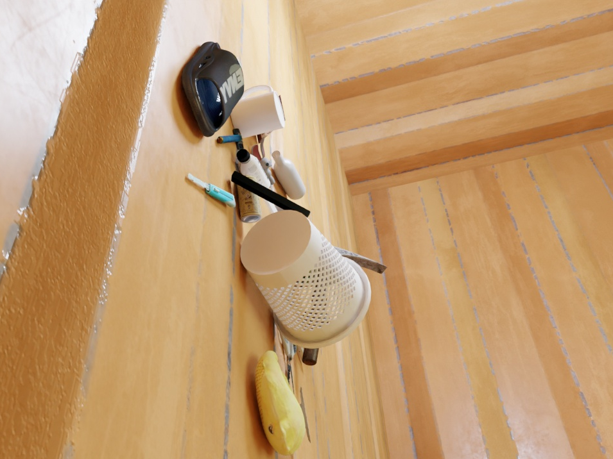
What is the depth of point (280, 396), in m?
0.891
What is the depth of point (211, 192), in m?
0.892
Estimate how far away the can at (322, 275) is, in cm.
142.1
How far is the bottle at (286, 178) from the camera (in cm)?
146.2
